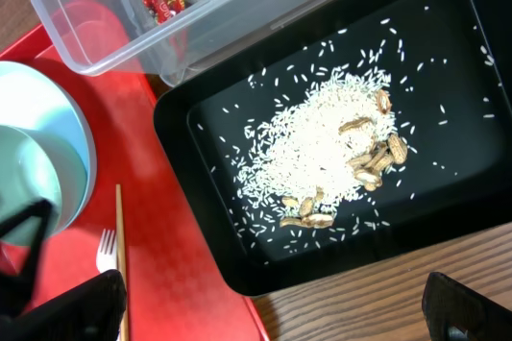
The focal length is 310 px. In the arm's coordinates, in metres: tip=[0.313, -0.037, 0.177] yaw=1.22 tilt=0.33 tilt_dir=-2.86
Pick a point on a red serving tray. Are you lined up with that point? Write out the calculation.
Red serving tray: pixel (187, 311)
Going straight down, the gripper lands at: (316, 179)
Error right in the picture: about -0.132 m
Error up in the picture: about -0.149 m
Picture right, in the arm's axes = (cos(yaw), sin(yaw)) = (cos(1.22), sin(1.22)) = (0.344, 0.939)
Picture up, in the arm's axes = (-sin(yaw), cos(yaw)) = (-0.939, 0.344)
Move = error right * picture right + error up * picture up = -0.132 * (0.344, 0.939) + (-0.149) * (-0.939, 0.344) = (0.095, -0.175) m
Target = tip + move = (0.313, -0.037) + (0.095, -0.175) = (0.408, -0.212) m
Distance to move = sqrt(0.095^2 + (-0.175)^2) = 0.199 m
Lined up (within 0.02 m)? 0.199 >= 0.02, so no
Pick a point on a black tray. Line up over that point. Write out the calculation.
Black tray: pixel (505, 173)
Going straight down, the gripper lands at: (316, 179)
Error right in the picture: about 0.146 m
Error up in the picture: about 0.012 m
Picture right, in the arm's axes = (cos(yaw), sin(yaw)) = (cos(1.22), sin(1.22)) = (0.344, 0.939)
Picture up, in the arm's axes = (-sin(yaw), cos(yaw)) = (-0.939, 0.344)
Move = error right * picture right + error up * picture up = 0.146 * (0.344, 0.939) + 0.012 * (-0.939, 0.344) = (0.039, 0.141) m
Target = tip + move = (0.313, -0.037) + (0.039, 0.141) = (0.352, 0.104) m
Distance to move = sqrt(0.039^2 + 0.141^2) = 0.146 m
Already lined up (within 0.02 m)? 0.146 >= 0.02, so no
